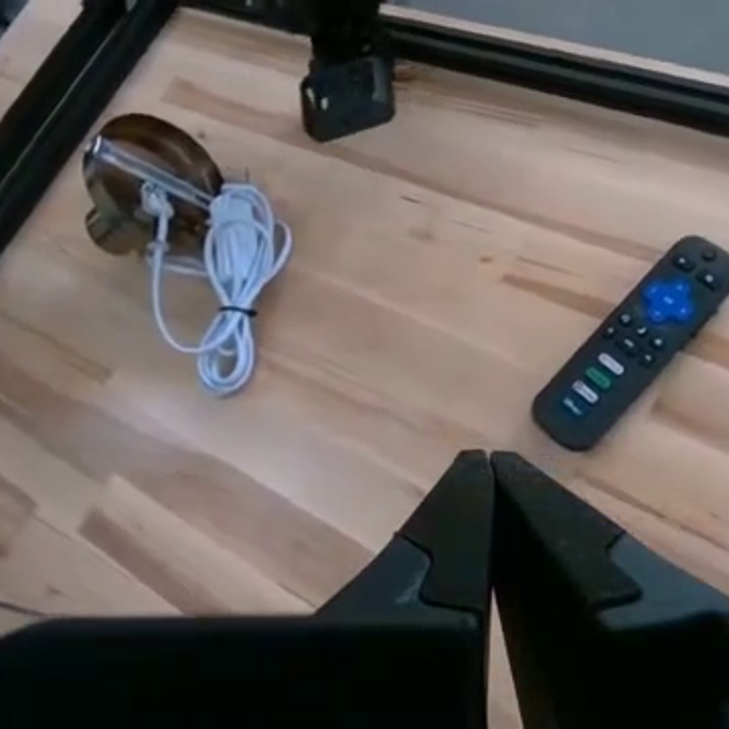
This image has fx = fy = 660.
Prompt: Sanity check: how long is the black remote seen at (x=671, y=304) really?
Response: around 5.5 inches

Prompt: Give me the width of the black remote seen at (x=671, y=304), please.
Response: around 1.6 inches

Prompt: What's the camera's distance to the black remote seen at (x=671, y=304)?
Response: around 14.1 inches

